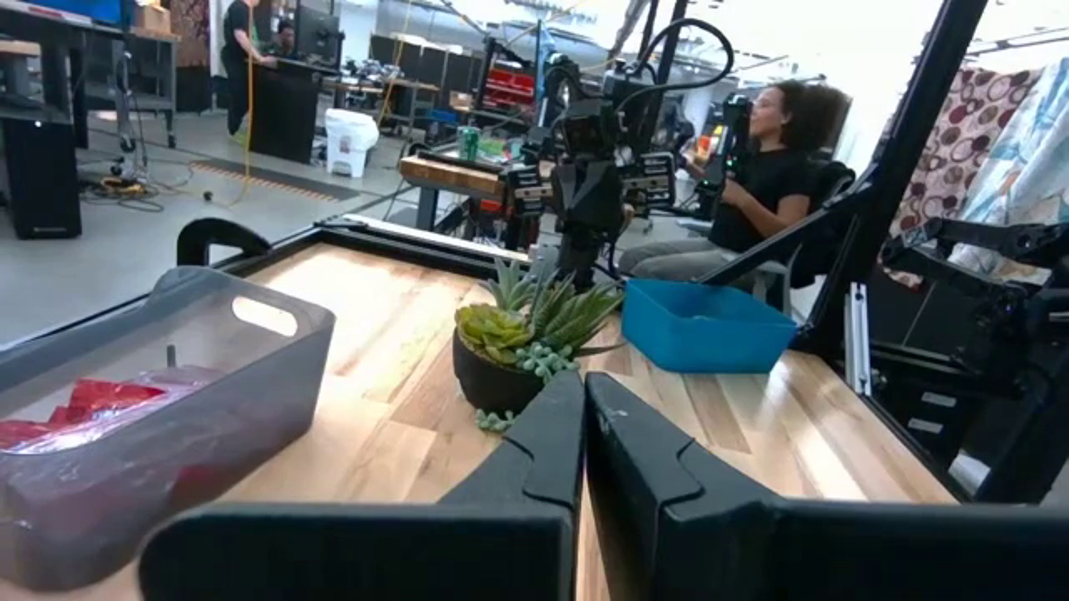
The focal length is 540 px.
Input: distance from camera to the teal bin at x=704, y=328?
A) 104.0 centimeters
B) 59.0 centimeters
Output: B
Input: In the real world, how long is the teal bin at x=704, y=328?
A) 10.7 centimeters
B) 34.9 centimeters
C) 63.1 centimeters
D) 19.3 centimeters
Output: D
